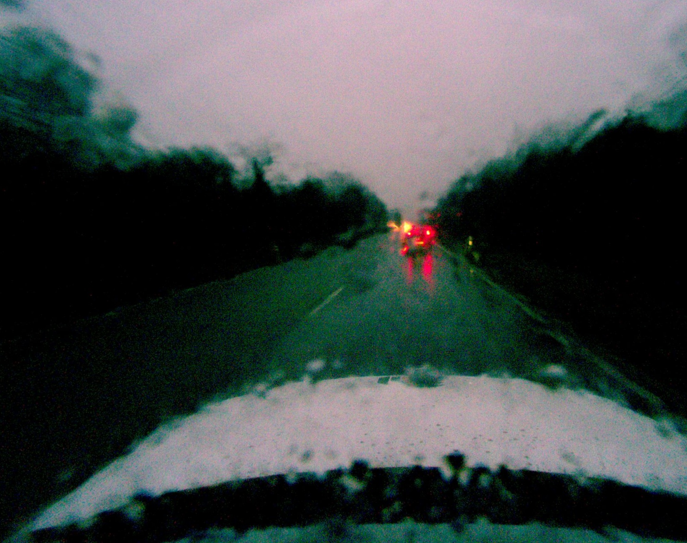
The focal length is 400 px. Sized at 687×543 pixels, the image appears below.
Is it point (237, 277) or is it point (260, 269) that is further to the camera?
point (260, 269)

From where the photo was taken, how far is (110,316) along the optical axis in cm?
825

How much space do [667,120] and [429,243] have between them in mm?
15306

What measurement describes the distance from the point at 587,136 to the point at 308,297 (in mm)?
19866

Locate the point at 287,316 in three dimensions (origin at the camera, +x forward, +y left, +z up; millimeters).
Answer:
(7401, 943, -761)

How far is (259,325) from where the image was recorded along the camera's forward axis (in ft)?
22.2

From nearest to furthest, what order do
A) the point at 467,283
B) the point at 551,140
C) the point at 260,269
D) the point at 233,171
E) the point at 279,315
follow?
1. the point at 279,315
2. the point at 260,269
3. the point at 467,283
4. the point at 551,140
5. the point at 233,171

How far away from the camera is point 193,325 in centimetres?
704

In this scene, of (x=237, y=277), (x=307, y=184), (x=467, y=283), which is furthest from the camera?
(x=307, y=184)

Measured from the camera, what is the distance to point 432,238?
920 inches

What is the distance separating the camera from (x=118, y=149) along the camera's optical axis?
1504 centimetres

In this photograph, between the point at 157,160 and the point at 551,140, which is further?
the point at 551,140

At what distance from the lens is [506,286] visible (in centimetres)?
946

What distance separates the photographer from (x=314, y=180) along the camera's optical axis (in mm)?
42974

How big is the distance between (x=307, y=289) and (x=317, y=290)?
248mm

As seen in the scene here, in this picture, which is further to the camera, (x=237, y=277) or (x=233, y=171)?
(x=233, y=171)

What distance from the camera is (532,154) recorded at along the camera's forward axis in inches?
840

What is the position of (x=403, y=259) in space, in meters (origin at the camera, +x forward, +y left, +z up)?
(23.71, -3.61, 0.72)

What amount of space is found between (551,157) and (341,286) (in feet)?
57.8

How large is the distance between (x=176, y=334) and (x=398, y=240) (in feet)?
59.7

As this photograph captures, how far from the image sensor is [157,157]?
1870 cm

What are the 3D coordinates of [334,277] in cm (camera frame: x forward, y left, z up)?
(1244, 21, -16)

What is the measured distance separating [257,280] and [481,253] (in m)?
10.6
